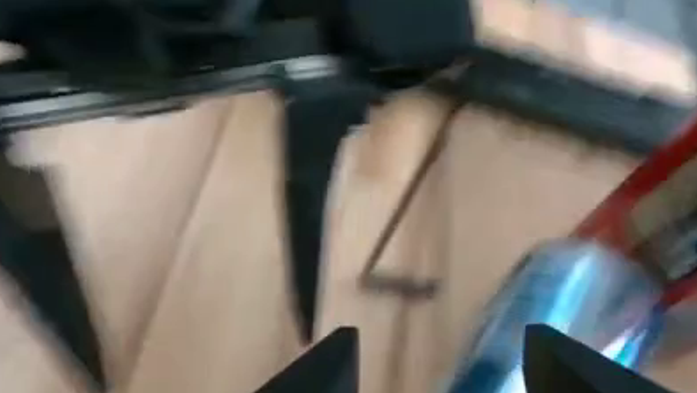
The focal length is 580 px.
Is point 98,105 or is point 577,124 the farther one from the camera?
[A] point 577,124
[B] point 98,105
A

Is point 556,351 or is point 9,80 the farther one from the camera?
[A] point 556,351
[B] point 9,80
B

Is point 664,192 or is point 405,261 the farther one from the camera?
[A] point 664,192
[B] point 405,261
B

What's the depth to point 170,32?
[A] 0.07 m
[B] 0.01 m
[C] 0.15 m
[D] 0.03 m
C

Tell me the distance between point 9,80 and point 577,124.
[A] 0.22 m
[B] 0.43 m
B

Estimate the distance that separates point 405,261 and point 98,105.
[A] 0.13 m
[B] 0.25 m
B

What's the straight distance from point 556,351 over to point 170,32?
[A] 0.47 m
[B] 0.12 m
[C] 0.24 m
B

